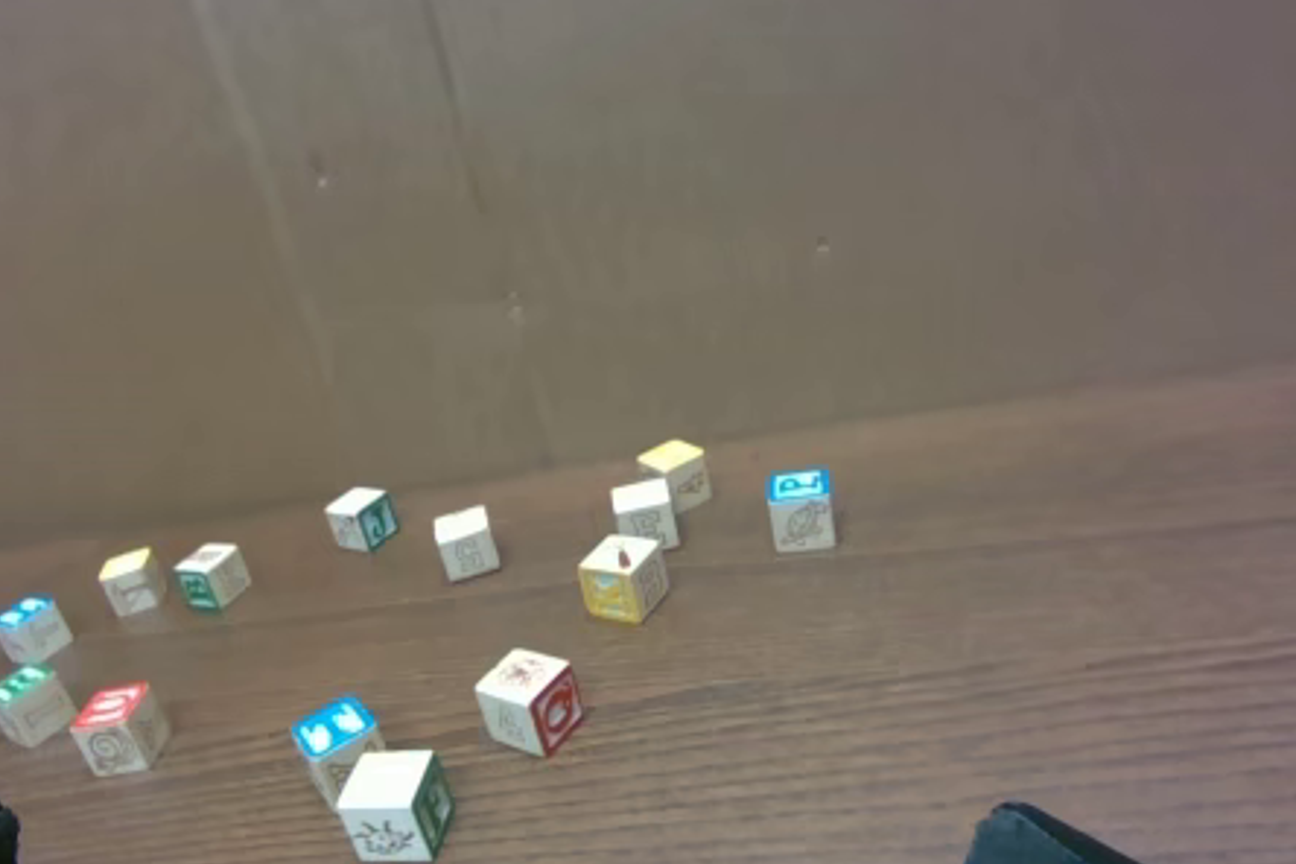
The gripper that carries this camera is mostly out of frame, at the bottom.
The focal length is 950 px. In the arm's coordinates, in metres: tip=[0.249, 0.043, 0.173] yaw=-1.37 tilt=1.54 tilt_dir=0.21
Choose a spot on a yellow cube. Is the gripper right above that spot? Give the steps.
Yellow cube: at (620, 573)
Where the gripper would land: below the picture
Error right in the picture ~ 0.008 m
Error up in the picture ~ 0.318 m
Picture right, in the arm's axes = (cos(yaw), sin(yaw)) = (cos(-1.37), sin(-1.37)) = (0.199, -0.980)
Picture up, in the arm's axes = (-sin(yaw), cos(yaw)) = (0.980, 0.199)
Move = error right * picture right + error up * picture up = 0.008 * (0.199, -0.980) + 0.318 * (0.980, 0.199) = (0.313, 0.055) m
New position = tip + move = (0.249, 0.043) + (0.313, 0.055) = (0.562, 0.098) m
Length of the move = sqrt(0.313**2 + 0.055**2) = 0.318 m
Lined up (within 0.02 m)? 0.318 >= 0.02, so no
